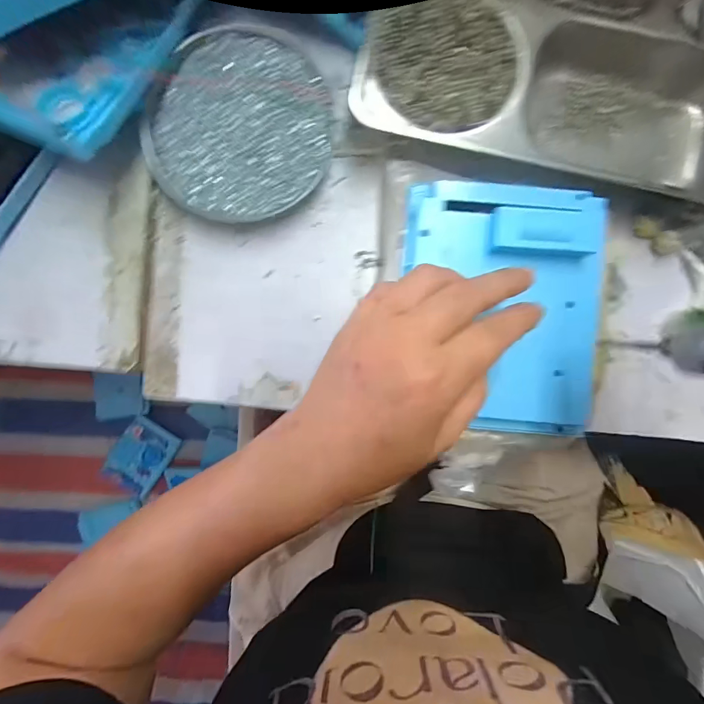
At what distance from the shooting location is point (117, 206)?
0.296m

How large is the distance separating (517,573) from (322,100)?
16.24 inches

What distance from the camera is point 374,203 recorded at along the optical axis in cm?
30.6

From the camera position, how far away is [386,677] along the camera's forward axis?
162 millimetres

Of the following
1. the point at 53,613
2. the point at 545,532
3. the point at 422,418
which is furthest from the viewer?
the point at 545,532

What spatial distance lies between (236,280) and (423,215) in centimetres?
15.1

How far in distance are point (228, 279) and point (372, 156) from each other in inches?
5.82

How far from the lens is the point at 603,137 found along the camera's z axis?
0.963 ft

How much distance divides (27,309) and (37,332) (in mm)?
21

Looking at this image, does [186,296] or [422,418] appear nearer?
[422,418]

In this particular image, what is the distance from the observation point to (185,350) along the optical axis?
307 millimetres

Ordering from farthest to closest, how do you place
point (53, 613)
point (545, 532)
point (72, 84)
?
point (545, 532), point (72, 84), point (53, 613)

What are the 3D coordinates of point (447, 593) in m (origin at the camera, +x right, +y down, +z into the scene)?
(0.086, 0.217, 0.349)

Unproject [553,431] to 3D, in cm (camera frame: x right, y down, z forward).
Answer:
(13.5, 5.3, 26.0)

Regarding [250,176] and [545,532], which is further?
[545,532]

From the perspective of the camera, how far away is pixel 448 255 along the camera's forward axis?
0.250 metres

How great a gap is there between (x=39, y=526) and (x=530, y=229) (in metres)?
1.444

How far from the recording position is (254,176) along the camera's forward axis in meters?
0.295

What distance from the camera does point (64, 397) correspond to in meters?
1.180

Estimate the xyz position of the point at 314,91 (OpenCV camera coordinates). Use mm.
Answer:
(-28, -192, 285)

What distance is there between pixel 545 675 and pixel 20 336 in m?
0.391

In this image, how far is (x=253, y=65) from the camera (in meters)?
0.284

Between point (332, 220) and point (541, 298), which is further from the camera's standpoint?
point (332, 220)
